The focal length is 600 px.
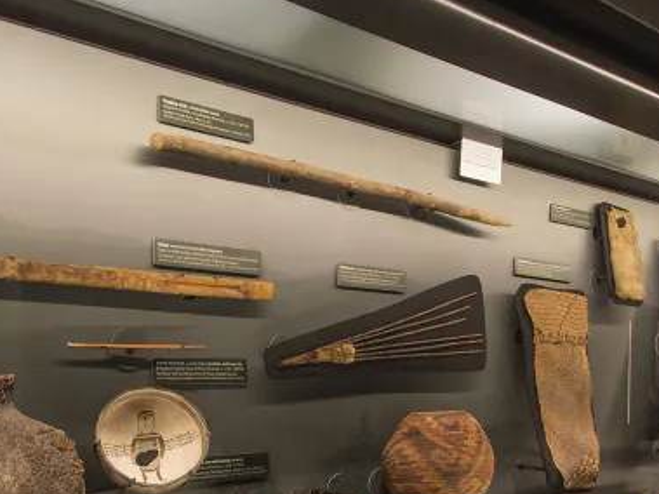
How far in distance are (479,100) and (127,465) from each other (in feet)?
4.50

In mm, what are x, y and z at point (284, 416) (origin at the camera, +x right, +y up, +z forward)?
(-126, -461, 1522)

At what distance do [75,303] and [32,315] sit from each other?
93mm

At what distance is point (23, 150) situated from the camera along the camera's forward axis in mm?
1294

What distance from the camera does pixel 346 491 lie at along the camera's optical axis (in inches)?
63.5

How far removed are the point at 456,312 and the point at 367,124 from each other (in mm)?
613

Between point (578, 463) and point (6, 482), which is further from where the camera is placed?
point (578, 463)

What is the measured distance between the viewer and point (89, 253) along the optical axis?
1.32m

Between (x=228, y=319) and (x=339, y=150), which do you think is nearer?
(x=228, y=319)

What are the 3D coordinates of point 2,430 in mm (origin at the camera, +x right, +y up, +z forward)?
(-510, -289, 858)

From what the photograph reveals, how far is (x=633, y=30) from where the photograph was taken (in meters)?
1.62

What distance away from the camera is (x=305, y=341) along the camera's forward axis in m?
1.54

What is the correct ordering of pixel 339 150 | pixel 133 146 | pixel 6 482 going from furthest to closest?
pixel 339 150 > pixel 133 146 > pixel 6 482

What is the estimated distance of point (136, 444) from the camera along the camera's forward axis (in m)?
1.14

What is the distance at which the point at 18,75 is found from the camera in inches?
52.1

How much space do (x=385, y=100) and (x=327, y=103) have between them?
0.19 meters

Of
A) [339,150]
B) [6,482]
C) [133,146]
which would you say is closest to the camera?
[6,482]

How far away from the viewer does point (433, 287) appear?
1.89 m

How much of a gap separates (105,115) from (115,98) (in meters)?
0.05

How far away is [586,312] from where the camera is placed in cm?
233

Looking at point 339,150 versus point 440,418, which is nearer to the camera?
point 440,418

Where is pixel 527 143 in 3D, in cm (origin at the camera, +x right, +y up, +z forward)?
(66, 30, 226)

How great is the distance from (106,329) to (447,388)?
112cm
